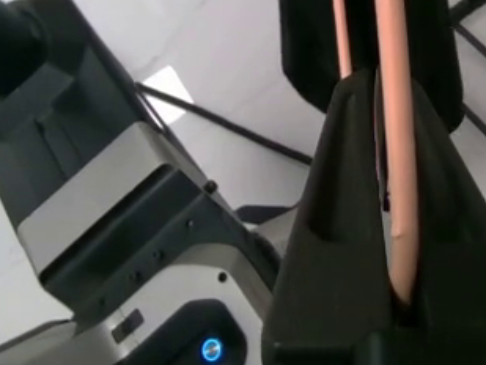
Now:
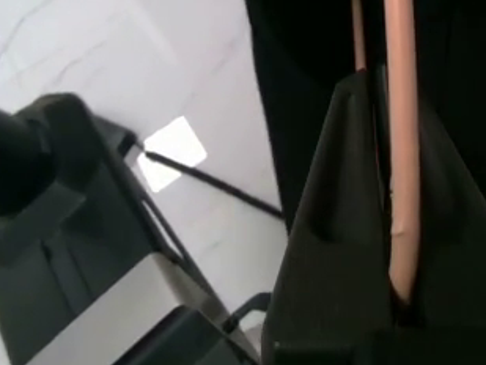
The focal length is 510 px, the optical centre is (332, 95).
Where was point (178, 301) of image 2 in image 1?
[162, 160]
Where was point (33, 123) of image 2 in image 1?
[25, 14]
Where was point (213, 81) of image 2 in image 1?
[197, 15]
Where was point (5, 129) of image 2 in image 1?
out of view
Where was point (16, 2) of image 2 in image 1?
out of view
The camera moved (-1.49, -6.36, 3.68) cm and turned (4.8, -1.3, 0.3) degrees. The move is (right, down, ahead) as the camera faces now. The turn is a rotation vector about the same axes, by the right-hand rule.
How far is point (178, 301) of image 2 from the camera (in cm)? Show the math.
In image 1: (162, 160)
Lens distortion: small
With the camera's turn undone = (162, 160) rotated by (-4.8, 1.3, -0.3) degrees = (173, 204)
Disparity in y = 204 - 301 = -97 px
Pixels from centre = 204 - 95 = 109 px
Depth = (focal length * move down - pixels from centre * move ahead) / disparity = (510 * (-6.36) - 109 * 3.68) / (-97) = (-3243.6 - 401.12) / (-97) = -3644.72 / (-97) = 37.6 cm
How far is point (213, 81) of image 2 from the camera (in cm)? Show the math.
In image 1: (197, 15)
Lens distortion: small
With the camera's turn undone = (197, 15) rotated by (-4.8, 1.3, -0.3) degrees = (210, 59)
Disparity in y = 59 - 81 = -22 px
Pixels from centre = 59 - 95 = -36 px
Depth = (focal length * move down - pixels from centre * move ahead) / disparity = (510 * (-6.36) - (-36) * 3.68) / (-22) = (-3243.6 - (-132.48)) / (-22) = -3111.12 / (-22) = 141.4 cm
